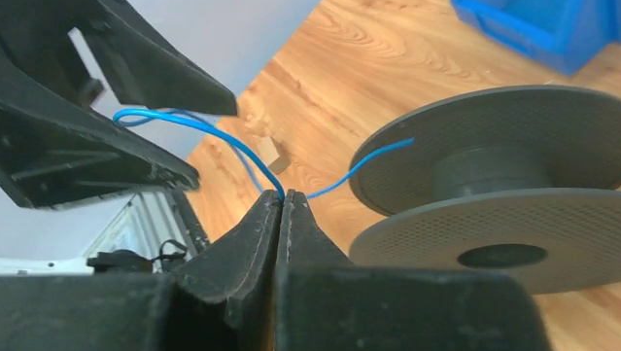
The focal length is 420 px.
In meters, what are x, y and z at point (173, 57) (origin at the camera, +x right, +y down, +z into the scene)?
(-0.071, -0.061, 0.209)

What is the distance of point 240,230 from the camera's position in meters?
0.10

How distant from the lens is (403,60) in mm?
542

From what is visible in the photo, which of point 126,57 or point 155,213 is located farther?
point 155,213

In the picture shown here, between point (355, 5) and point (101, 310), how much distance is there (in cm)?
68.6

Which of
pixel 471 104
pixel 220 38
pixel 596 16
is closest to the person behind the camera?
pixel 471 104

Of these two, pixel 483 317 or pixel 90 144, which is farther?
pixel 90 144

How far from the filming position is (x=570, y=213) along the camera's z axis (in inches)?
8.34

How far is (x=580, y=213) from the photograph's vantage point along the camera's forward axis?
8.31 inches

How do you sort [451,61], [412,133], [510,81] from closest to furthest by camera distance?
1. [412,133]
2. [510,81]
3. [451,61]

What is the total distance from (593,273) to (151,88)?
1.017 feet

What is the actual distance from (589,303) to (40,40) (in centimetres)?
40.0

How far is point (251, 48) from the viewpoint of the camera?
2.394ft

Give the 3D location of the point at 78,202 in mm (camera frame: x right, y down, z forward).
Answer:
(-111, 13, 196)

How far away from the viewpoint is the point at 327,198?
517 millimetres

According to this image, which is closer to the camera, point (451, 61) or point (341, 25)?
point (451, 61)

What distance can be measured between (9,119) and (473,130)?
242 mm

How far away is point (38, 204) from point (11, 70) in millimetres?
65

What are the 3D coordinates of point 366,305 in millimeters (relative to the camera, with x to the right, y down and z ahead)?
(4, 10, 33)

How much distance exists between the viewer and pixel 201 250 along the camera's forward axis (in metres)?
0.61

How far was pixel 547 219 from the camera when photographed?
0.719 ft

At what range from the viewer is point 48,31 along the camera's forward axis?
0.619 ft

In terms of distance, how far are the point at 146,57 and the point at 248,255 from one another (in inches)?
6.42
